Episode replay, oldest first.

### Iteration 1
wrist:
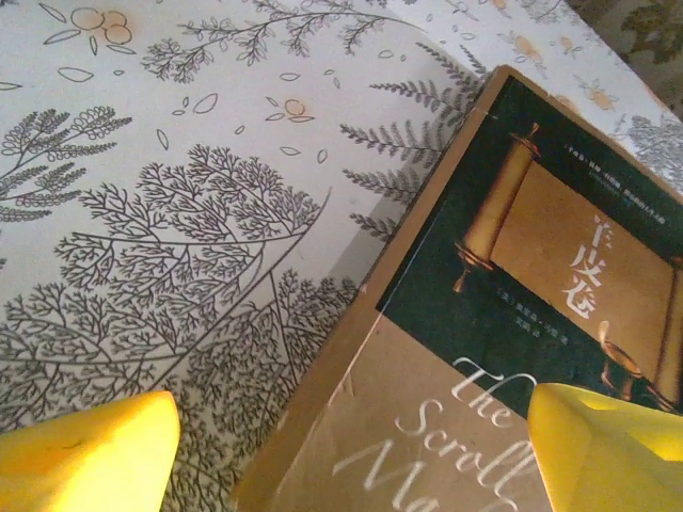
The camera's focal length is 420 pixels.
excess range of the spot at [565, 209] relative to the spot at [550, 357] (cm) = 2.8
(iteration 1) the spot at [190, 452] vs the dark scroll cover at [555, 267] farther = dark scroll cover at [555, 267]

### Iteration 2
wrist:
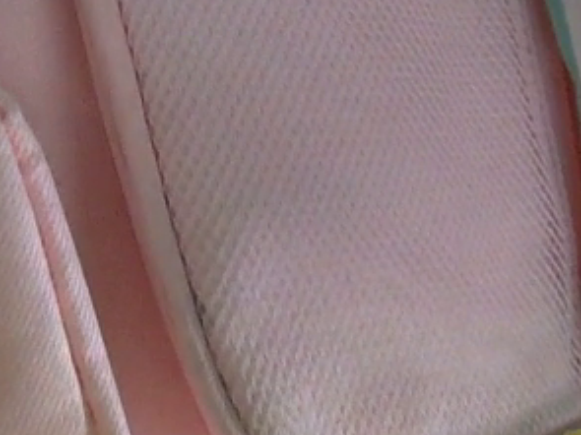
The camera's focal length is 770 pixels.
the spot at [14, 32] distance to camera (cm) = 12.5
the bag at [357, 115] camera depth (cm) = 14.0
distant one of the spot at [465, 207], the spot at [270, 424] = spot at [465, 207]
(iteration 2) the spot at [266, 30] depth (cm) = 13.4
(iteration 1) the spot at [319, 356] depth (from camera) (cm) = 11.8
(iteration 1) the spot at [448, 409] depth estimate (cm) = 12.3
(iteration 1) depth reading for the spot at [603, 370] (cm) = 14.9
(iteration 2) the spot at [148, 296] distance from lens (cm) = 12.9
